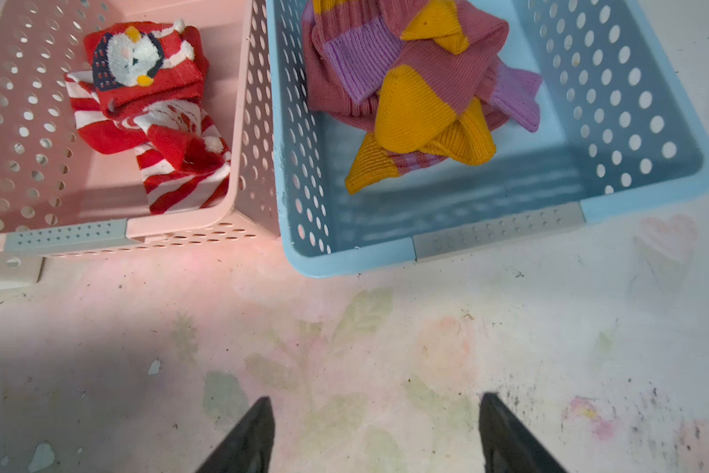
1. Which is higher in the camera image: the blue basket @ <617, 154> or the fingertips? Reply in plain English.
In the camera image, the blue basket @ <617, 154> appears higher than the fingertips.
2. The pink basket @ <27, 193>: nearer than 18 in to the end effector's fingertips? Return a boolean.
True
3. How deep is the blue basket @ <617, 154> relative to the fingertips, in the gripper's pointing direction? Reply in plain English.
5.3 in or so.
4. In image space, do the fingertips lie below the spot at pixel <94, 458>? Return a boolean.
False.
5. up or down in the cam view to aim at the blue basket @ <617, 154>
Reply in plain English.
Head up to aim at the blue basket @ <617, 154>.
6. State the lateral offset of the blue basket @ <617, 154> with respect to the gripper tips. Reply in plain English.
Probably 6.3 in right.
